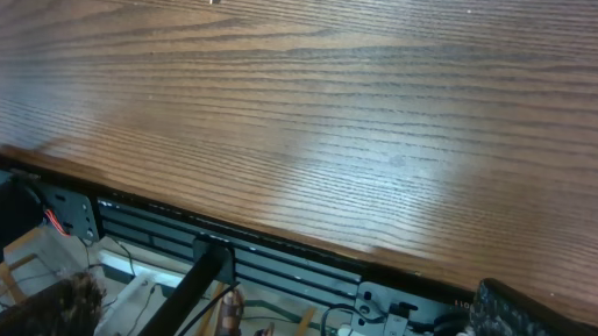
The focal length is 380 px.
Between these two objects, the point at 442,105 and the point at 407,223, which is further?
the point at 407,223

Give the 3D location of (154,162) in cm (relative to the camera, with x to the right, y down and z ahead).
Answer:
(-15.2, -0.6, 39.3)

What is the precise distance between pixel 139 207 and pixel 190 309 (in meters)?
0.131

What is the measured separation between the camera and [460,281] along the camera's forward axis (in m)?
0.332

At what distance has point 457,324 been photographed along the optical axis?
29.4 cm

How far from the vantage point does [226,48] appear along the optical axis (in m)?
0.304

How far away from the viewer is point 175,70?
0.330 metres

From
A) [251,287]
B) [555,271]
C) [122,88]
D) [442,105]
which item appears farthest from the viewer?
[251,287]

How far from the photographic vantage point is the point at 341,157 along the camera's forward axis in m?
0.316

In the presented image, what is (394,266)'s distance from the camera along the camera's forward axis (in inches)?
13.74

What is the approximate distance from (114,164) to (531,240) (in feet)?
1.338

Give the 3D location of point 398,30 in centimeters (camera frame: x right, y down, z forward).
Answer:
(6.7, -9.3, 25.5)

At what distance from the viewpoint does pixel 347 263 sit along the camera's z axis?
0.350m

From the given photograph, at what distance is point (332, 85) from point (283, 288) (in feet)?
0.706

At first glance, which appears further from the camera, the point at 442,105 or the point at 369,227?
the point at 369,227

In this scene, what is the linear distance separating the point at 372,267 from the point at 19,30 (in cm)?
42.3

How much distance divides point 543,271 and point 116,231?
43.3 centimetres

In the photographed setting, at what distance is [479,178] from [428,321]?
0.121 m

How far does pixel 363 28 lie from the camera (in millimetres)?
262

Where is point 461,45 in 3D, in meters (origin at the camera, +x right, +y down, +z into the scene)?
(0.106, -0.080, 0.246)

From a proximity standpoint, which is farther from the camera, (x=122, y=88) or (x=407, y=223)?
(x=122, y=88)

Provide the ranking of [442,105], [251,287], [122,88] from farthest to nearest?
[251,287] → [122,88] → [442,105]

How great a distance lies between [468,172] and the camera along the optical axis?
285 mm
